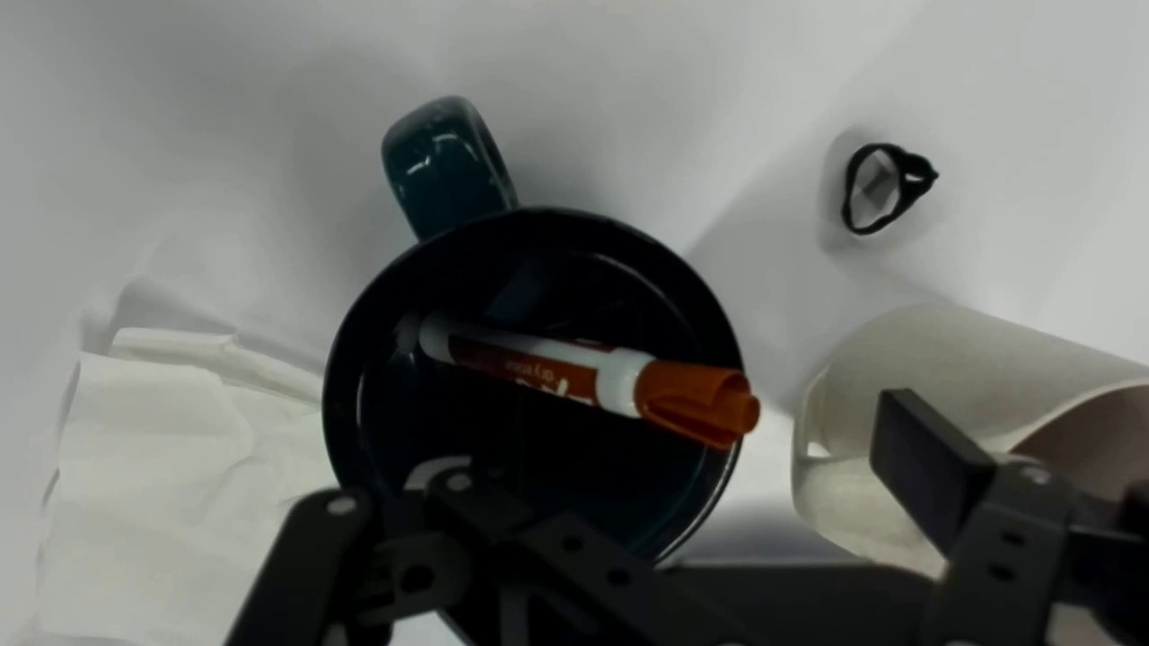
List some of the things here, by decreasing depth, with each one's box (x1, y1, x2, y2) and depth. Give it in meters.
white paper napkin: [40, 329, 335, 645]; 0.248 m
black ring: [841, 144, 940, 236]; 0.234 m
white mug: [792, 304, 1149, 576]; 0.223 m
dark teal mug: [323, 97, 742, 559]; 0.173 m
orange marker: [419, 313, 759, 450]; 0.149 m

